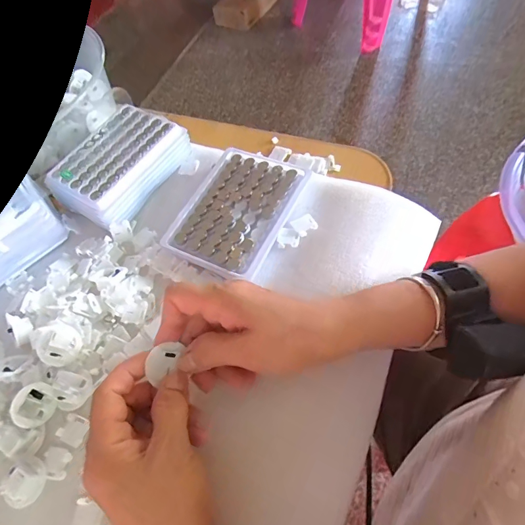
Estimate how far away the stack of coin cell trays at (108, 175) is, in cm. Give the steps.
Opposite edges: (72, 211), (172, 121)
Physical size: about 14.1 cm
Apparent size = sqrt((172 - 72)^2 + (211 - 121)^2) = 135 px
Focal length: about 390 px
Depth = focal length * physical size / apparent size = 390 * 14.1 / 135 = 40.7 cm
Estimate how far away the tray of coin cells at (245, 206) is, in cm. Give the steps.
Opposite edges: (265, 156), (204, 268)
Physical size: about 12.0 cm
Apparent size = sqrt((265 - 204)^2 + (268 - 156)^2) = 128 px
Depth = focal length * physical size / apparent size = 390 * 12.0 / 128 = 36.6 cm
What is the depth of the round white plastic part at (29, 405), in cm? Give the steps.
Opposite edges: (10, 405), (57, 405)
Physical size: about 3.6 cm
Apparent size = 57 - 10 = 47 px
Depth = focal length * physical size / apparent size = 390 * 3.6 / 47 = 29.9 cm
